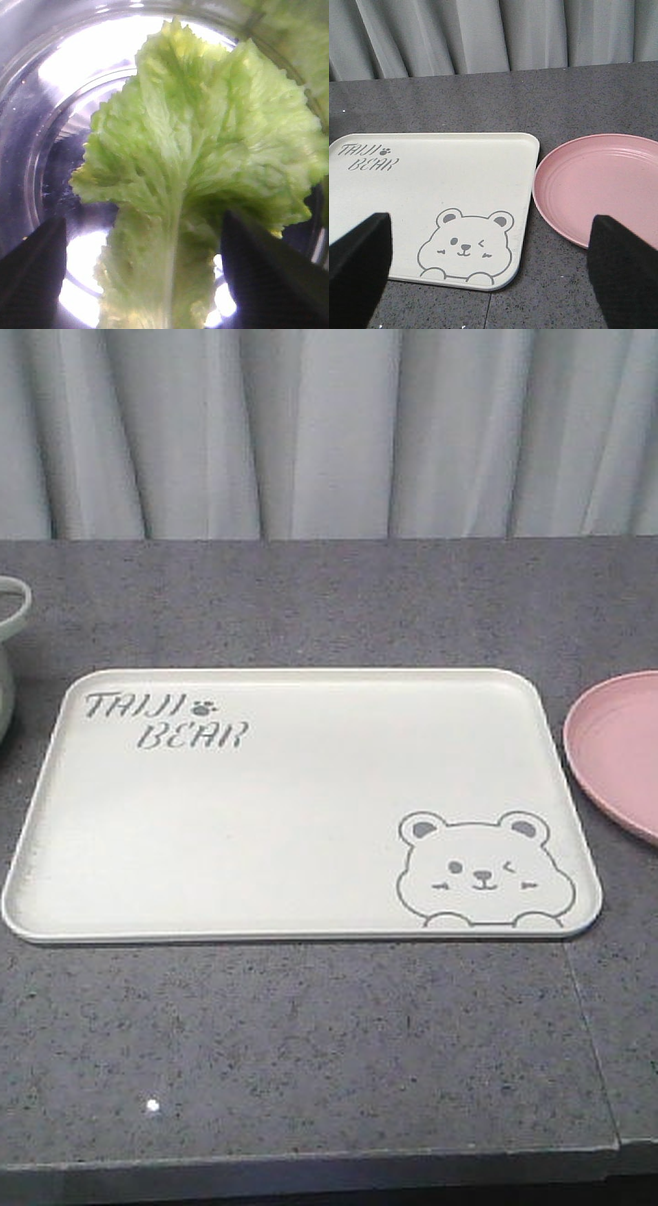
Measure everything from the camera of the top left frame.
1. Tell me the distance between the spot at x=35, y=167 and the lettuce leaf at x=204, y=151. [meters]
Approximately 0.08 m.
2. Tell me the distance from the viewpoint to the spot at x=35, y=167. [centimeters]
That's 16 cm.
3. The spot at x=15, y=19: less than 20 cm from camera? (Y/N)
Y
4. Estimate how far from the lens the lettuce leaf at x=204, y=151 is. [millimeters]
It's about 126 mm away.
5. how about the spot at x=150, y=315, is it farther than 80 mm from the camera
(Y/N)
Y
